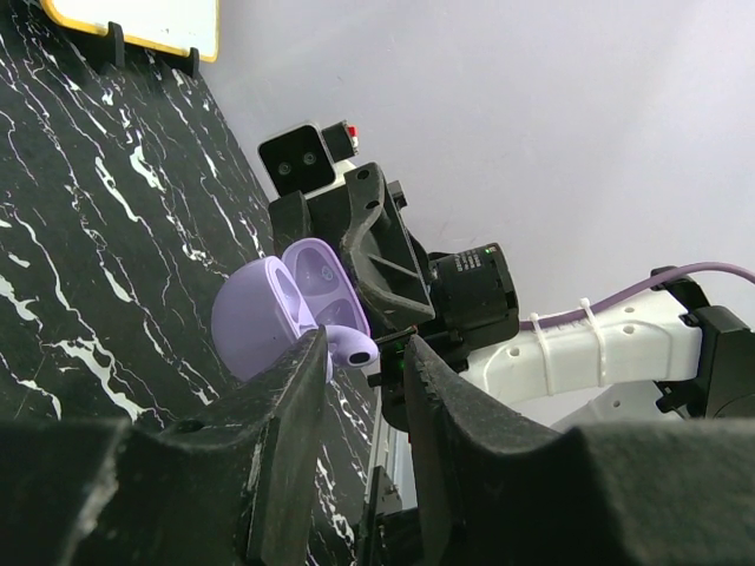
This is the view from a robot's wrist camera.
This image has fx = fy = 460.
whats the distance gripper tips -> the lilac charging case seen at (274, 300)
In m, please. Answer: 0.032 metres
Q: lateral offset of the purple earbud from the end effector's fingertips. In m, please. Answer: left 0.004 metres
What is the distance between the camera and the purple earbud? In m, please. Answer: 0.162 metres
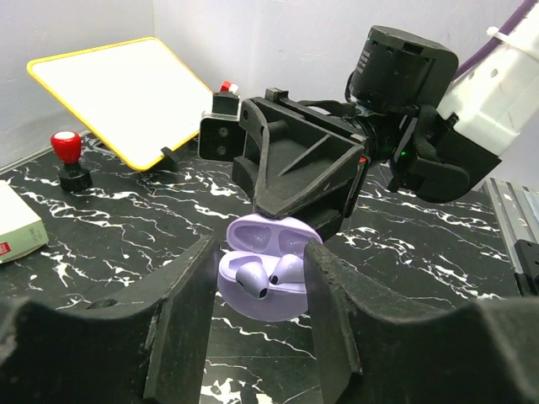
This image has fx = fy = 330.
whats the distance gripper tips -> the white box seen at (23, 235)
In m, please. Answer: 0.318 metres
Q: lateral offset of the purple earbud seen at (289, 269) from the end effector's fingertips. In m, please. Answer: right 0.014 metres
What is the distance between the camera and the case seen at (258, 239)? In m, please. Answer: 0.167 metres
